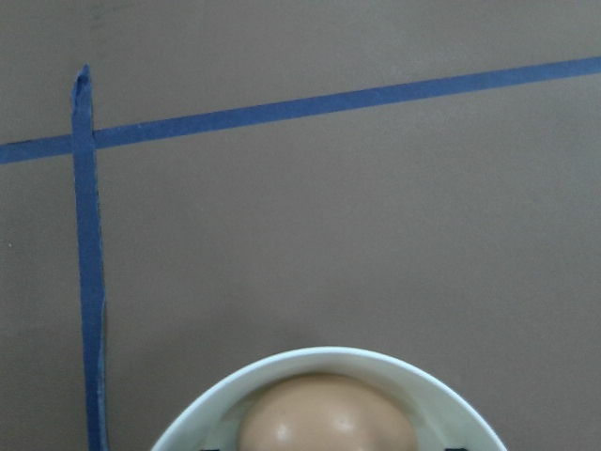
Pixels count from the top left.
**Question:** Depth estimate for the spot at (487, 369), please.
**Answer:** 0.183 m

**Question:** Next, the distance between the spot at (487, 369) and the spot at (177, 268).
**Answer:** 0.138 m

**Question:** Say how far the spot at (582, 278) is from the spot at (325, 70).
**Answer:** 0.157 m

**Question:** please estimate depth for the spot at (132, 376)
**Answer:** 0.174 m

